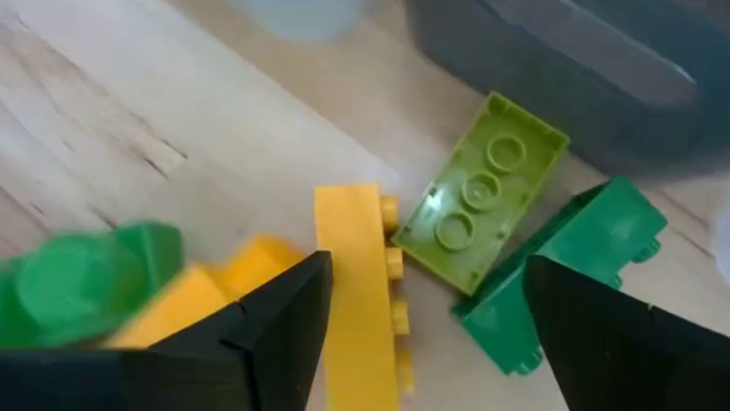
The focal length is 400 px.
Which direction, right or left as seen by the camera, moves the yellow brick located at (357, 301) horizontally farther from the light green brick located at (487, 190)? Left
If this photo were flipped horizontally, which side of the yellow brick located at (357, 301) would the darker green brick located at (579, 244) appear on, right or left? Left
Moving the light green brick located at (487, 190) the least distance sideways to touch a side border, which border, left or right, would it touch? Right
